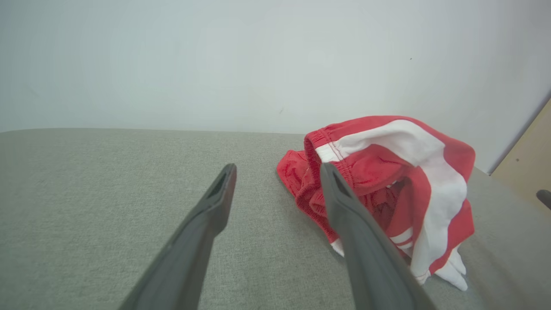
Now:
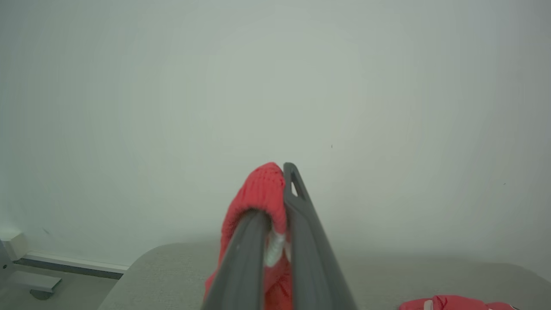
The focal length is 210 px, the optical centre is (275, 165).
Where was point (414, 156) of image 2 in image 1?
[330, 12]
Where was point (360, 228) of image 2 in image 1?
[277, 109]
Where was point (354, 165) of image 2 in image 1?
[260, 21]
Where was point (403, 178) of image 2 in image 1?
[319, 43]
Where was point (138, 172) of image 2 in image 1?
out of view
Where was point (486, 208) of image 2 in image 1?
[404, 86]
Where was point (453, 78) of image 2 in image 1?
out of view
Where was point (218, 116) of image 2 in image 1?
out of view
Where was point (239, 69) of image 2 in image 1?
out of view
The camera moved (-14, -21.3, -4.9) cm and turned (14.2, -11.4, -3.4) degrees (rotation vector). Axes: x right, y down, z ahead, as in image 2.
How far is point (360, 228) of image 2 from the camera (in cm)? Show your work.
In image 1: (277, 109)
Lens distortion: small
Corrected for the turn = (277, 109) rotated by (-14.2, 11.4, 3.4) degrees = (321, 163)
Disparity in y = 163 - 228 = -65 px
Pixels from centre = 163 - 165 = -2 px
Depth = (focal length * move down - pixels from centre * move ahead) / disparity = (210 * (-21.3) - (-2) * (-4.9)) / (-65) = (-4473 - 9.8) / (-65) = -4482.8 / (-65) = 69.0 cm
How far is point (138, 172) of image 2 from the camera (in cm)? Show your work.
In image 1: out of view, so can't triangulate
Depth ≈ 59.0 cm
